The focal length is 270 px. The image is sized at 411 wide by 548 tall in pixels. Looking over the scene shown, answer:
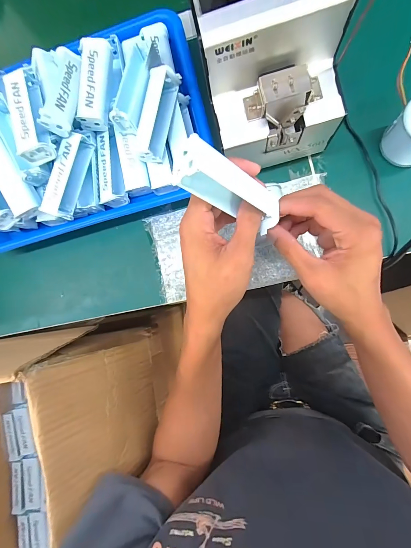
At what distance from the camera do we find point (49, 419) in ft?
0.890

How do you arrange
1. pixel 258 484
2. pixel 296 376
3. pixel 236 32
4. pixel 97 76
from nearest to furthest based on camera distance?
pixel 236 32 < pixel 258 484 < pixel 97 76 < pixel 296 376

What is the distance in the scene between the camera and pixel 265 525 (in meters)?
0.231

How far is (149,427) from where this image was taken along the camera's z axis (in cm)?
38.6

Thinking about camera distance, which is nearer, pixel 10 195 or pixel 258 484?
pixel 258 484

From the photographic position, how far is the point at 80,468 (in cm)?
28.3

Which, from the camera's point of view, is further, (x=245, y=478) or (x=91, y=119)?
(x=91, y=119)

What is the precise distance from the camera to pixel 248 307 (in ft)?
1.456

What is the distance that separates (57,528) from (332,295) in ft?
1.091

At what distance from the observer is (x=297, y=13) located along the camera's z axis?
0.688 feet

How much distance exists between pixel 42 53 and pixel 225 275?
35.1 centimetres

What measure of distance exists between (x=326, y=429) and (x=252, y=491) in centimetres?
16.3

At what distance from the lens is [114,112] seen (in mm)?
308

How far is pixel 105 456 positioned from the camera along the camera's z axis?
307mm

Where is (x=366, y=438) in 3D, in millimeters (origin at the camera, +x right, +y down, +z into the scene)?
(249, 254, 418)

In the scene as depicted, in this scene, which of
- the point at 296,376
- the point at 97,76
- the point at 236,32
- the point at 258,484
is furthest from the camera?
the point at 296,376

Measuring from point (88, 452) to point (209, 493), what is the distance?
13.5 cm

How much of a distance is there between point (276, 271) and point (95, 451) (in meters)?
0.291

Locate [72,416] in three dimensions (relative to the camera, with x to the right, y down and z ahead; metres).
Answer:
(-0.143, 0.153, 0.290)

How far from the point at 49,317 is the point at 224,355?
267mm

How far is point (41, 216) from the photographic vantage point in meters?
0.361

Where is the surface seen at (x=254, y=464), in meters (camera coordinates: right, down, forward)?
(0.055, 0.215, 0.306)
